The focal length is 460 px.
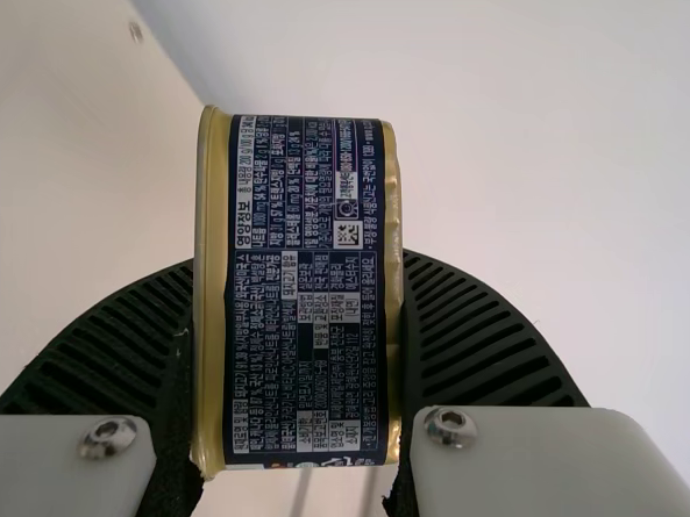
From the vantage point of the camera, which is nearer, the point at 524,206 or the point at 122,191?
the point at 122,191

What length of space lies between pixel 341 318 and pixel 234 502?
1.778 ft

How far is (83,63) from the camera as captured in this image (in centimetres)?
39.7

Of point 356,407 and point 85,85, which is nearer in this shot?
point 356,407

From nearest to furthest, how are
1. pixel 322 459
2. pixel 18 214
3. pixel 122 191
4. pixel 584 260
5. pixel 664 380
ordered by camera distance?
pixel 322 459 → pixel 18 214 → pixel 122 191 → pixel 584 260 → pixel 664 380

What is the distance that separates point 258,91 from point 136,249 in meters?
0.251

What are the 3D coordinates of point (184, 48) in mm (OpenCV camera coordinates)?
(-188, -246, 521)

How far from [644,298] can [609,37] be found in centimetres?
40.0

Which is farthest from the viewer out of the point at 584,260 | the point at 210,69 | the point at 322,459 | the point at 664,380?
the point at 664,380

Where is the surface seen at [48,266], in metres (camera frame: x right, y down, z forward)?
(-0.241, 0.007, 0.360)

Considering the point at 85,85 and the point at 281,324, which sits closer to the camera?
the point at 281,324

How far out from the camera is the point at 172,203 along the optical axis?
48.2cm

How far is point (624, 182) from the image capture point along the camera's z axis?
562 mm

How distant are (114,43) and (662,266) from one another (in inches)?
28.54

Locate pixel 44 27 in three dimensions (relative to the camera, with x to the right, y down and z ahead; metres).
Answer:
(-0.250, -0.193, 0.368)

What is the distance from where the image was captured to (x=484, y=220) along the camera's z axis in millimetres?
644

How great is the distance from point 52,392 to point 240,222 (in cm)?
4.8

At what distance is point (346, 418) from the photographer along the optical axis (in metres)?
0.102

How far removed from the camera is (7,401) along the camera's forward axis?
0.248 feet

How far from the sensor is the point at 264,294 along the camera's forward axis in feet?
0.333

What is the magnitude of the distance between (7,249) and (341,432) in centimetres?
34.7

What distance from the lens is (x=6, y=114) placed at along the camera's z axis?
33.8cm

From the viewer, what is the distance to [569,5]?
440 millimetres
